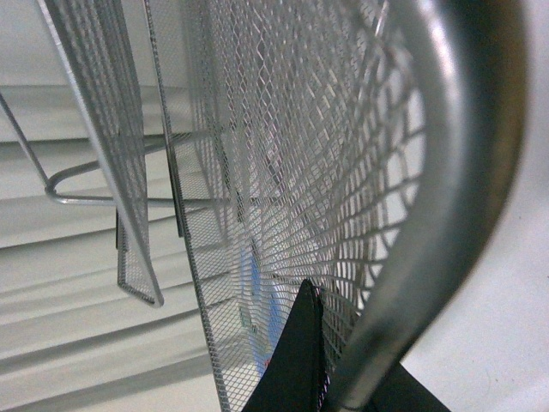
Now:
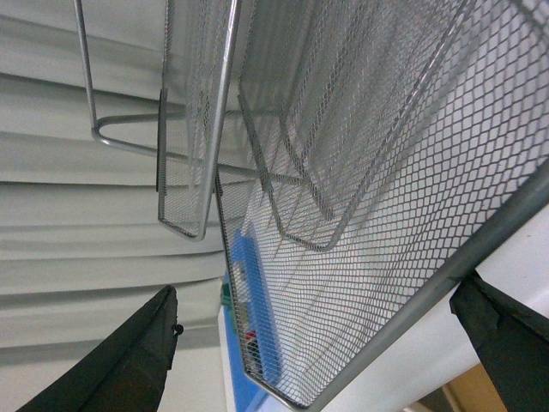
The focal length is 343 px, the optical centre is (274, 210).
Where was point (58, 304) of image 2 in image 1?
[70, 354]
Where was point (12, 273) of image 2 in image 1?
[15, 334]
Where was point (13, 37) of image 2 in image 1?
out of view
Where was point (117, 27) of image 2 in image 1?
[56, 72]
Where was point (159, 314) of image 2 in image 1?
on the gripper
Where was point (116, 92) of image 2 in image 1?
[72, 139]
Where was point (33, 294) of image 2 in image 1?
[41, 350]
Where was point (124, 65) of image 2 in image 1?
[74, 110]
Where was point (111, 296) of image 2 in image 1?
[122, 337]
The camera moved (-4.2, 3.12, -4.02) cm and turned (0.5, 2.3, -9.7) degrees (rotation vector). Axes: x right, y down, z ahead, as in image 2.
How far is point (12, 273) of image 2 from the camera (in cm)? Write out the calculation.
Match in image 1: (15, 334)
Lens distortion: small
With the camera's turn undone = (15, 334) rotated by (-0.5, -2.3, 9.7) degrees = (-26, 293)
Disparity in x = -26 - 12 = -38 px
Pixels from centre = -26 - 274 = -300 px
Depth = (focal length × move right - pixels from centre × move ahead) / disparity = (343 × (-4.2) - (-300) × (-4.02)) / (-38) = (-1440.6 - 1206) / (-38) = -2646.6 / (-38) = 69.6 cm
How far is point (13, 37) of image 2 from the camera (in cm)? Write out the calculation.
Match in image 1: out of view, so can't triangulate
Depth by eye ≈ 40.5 cm
